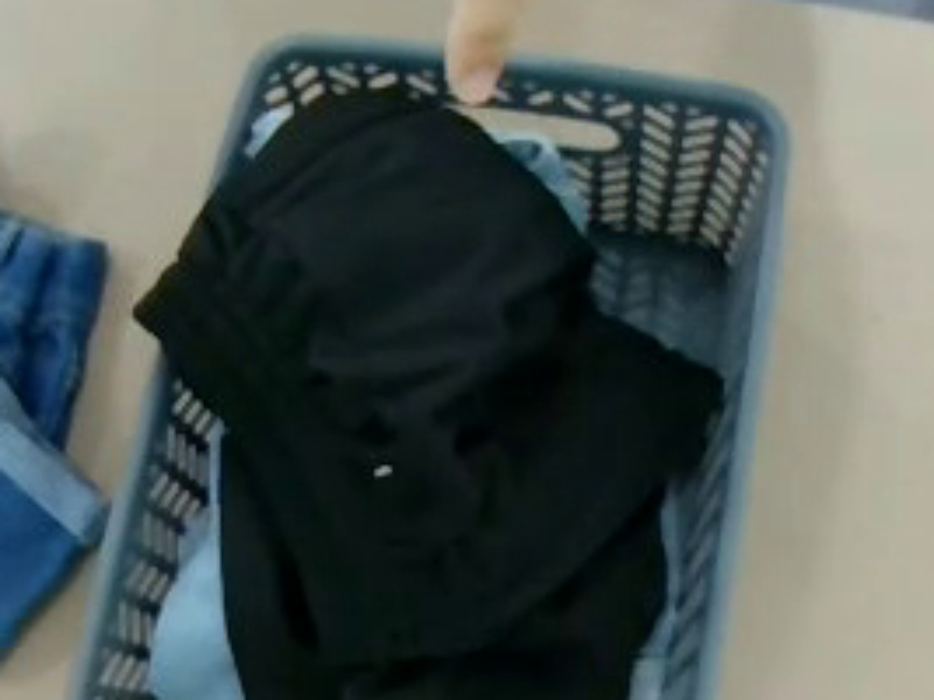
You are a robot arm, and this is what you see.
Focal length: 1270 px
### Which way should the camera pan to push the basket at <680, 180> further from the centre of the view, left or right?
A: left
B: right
A

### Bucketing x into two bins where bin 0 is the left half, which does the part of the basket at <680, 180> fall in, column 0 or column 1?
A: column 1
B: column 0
A

